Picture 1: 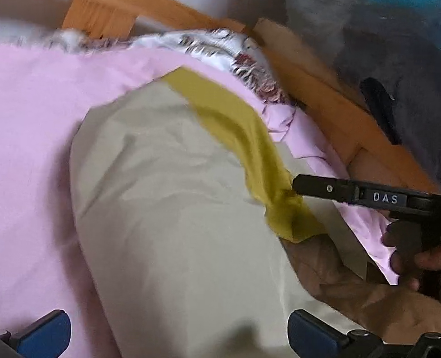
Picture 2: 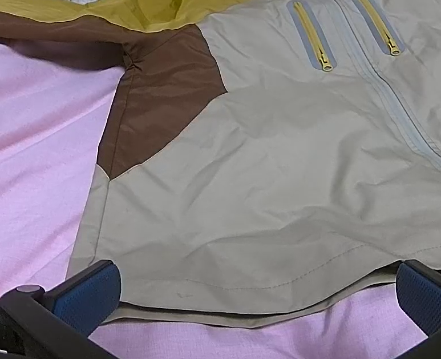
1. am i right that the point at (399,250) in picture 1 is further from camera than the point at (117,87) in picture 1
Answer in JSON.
{"answer": false}
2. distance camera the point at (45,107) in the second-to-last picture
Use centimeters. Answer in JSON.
{"answer_cm": 28.9}
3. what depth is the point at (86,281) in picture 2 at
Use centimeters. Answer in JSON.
{"answer_cm": 12.0}
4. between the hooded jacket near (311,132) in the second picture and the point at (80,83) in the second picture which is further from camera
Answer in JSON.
{"answer": "point at (80,83) in the second picture"}
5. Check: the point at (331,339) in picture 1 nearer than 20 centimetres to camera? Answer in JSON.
{"answer": true}
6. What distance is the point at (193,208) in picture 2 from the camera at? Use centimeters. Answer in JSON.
{"answer_cm": 31.2}
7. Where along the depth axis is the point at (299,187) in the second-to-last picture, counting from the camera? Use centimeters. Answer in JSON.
{"answer_cm": 29.5}
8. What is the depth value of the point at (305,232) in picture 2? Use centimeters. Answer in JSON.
{"answer_cm": 26.3}
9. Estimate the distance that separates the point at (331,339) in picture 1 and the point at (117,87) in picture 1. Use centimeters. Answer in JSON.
{"answer_cm": 34.5}
